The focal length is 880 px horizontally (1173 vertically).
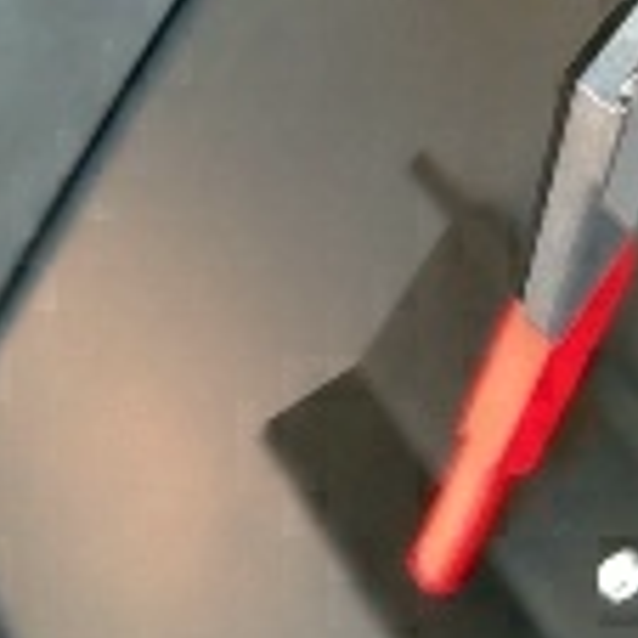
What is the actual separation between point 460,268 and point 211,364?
105 millimetres

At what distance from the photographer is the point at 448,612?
0.859 ft

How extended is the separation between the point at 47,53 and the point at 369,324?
16.7 cm

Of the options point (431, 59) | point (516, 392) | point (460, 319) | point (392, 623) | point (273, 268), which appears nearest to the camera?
point (516, 392)

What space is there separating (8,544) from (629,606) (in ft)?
0.838

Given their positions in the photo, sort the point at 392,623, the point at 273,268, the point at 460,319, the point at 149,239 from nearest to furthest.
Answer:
the point at 392,623, the point at 460,319, the point at 273,268, the point at 149,239

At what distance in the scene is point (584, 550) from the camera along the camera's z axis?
0.864 feet

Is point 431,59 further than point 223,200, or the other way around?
point 223,200

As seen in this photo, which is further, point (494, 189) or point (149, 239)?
point (149, 239)

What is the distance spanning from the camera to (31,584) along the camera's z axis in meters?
0.372

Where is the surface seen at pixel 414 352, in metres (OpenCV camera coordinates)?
(0.032, 0.008, 0.297)

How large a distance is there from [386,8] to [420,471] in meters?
0.130

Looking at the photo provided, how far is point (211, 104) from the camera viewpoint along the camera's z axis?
1.179 feet

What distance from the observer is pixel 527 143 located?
0.295m

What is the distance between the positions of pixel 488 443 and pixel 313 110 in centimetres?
14.2

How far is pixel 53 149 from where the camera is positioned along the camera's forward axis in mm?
379

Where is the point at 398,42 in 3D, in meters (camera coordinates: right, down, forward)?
(0.029, -0.077, 0.322)

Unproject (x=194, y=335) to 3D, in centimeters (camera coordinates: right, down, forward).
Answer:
(-4.9, 0.5, 34.8)

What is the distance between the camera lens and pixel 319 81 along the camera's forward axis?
33.6 cm

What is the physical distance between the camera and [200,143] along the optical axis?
1.178ft

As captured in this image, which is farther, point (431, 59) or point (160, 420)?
point (160, 420)

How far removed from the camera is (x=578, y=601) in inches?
10.35

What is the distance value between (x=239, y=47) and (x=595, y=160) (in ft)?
0.897
